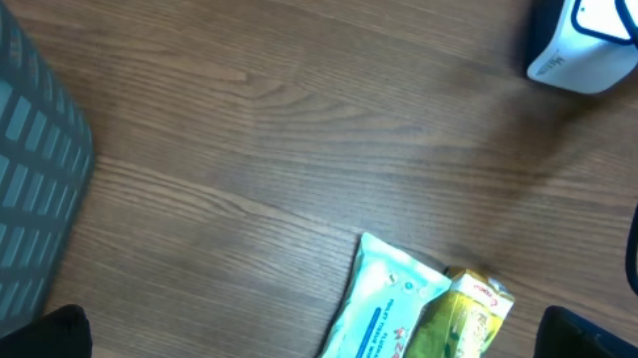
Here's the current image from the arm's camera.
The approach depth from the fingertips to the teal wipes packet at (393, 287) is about 0.222 m.
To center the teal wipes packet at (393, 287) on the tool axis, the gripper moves 0.075 m to the right and 0.176 m down.
